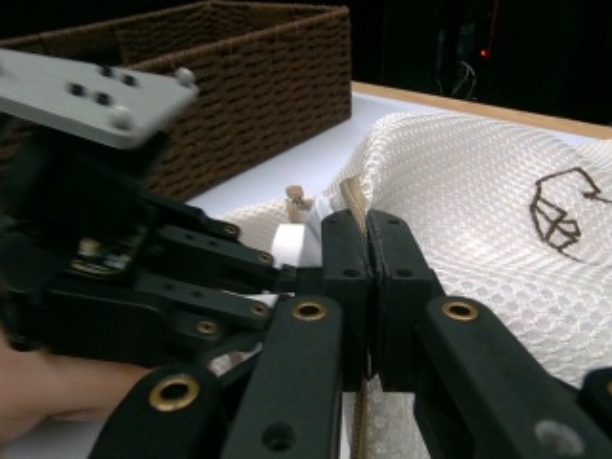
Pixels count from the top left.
[request] Not the pixel distance, the real one: how far is the point at (276, 98) from the point at (211, 203)?
1. 93.1 cm
2. 24.1 cm
3. 12.3 cm
4. 47.4 cm
[reply] 3
[request] Given the point at (318, 171) and the point at (39, 113), return the one farther from the camera.
1. the point at (318, 171)
2. the point at (39, 113)
[reply] 1
[request] Which of the two, the point at (211, 203) or the point at (27, 393), is further from the camera?
1. the point at (211, 203)
2. the point at (27, 393)
[reply] 1
[request] Compare the point at (404, 324) with the point at (276, 98): which one is closer to the camera?
1. the point at (404, 324)
2. the point at (276, 98)
[reply] 1
